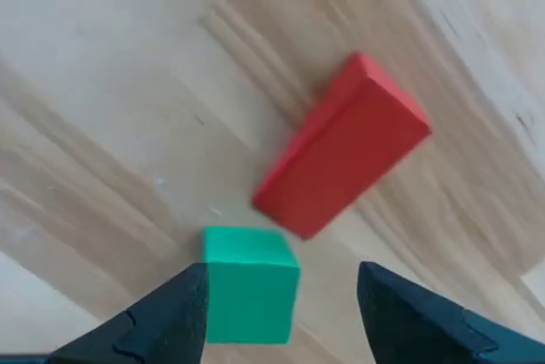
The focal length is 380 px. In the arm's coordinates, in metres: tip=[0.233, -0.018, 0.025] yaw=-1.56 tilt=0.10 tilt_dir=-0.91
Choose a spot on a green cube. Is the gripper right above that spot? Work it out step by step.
Green cube: at (247, 285)
Going straight down, the gripper lands at: (283, 261)
Gap right in the image ≈ -0.011 m
Gap up in the image ≈ -0.008 m
Image right, in the arm's axes = (cos(yaw), sin(yaw)) = (cos(-1.56), sin(-1.56)) = (0.011, -1.000)
Image up, in the arm's axes = (-sin(yaw), cos(yaw)) = (1.000, 0.011)
Move = gap right · image right + gap up · image up = -0.011 · (0.011, -1.000) + (-0.008) · (1.000, 0.011) = (-0.008, 0.011) m
New position = tip + move = (0.233, -0.018) + (-0.008, 0.011) = (0.225, -0.007) m
Distance to move = √((-0.008)² + 0.011²) = 0.014 m
Lined up (within 0.02 m)? 0.014 < 0.02, so yes
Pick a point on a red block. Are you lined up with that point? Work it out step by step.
Red block: at (342, 145)
Going straight down, the gripper lands at: (283, 261)
Gap right in the image ≈ 0.021 m
Gap up in the image ≈ 0.034 m
Image right, in the arm's axes = (cos(yaw), sin(yaw)) = (cos(-1.56), sin(-1.56)) = (0.011, -1.000)
Image up, in the arm's axes = (-sin(yaw), cos(yaw)) = (1.000, 0.011)
Move = gap right · image right + gap up · image up = 0.021 · (0.011, -1.000) + 0.034 · (1.000, 0.011) = (0.034, -0.021) m
New position = tip + move = (0.233, -0.018) + (0.034, -0.021) = (0.267, -0.039) m
Distance to move = √(0.034² + (-0.021)²) = 0.040 m
Lined up (within 0.02 m)? 0.040 ≥ 0.02, so no
